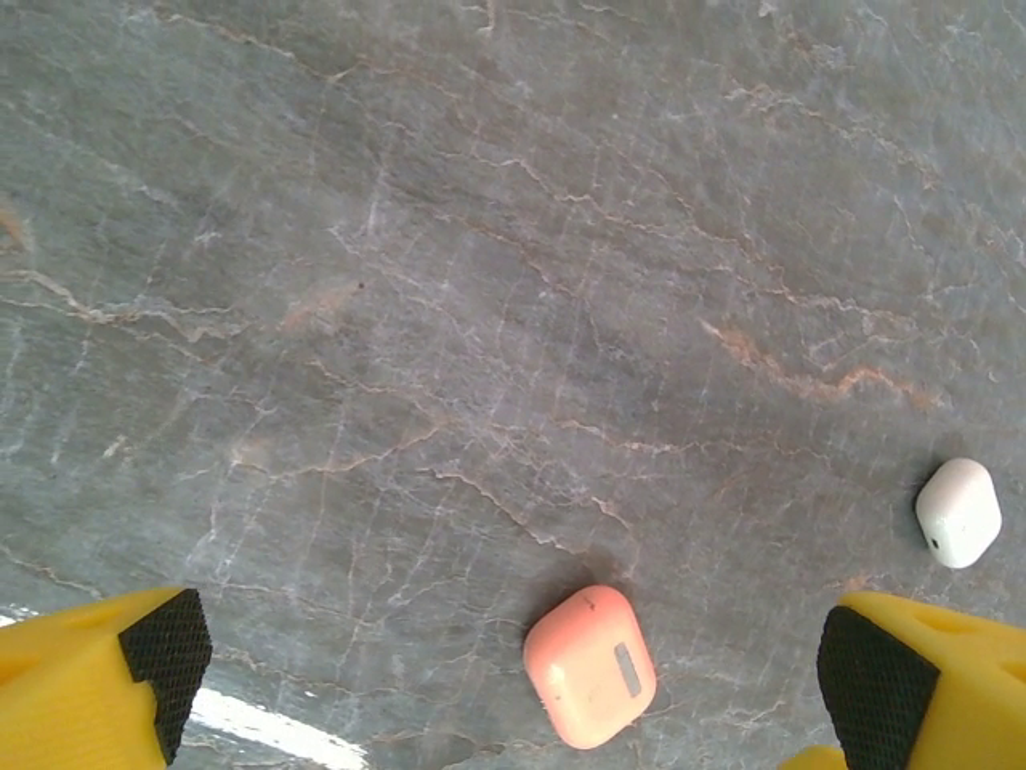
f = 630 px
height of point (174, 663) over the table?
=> Its height is 9.2 cm.
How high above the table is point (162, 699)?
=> It's 9.4 cm up.
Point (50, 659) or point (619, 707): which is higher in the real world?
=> Point (50, 659) is higher.
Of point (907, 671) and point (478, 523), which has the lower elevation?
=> Point (478, 523) is lower.
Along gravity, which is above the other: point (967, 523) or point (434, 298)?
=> It's point (967, 523).
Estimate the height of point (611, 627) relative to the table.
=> It's 1.9 cm up.
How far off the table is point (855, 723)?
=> It's 13.7 cm up.
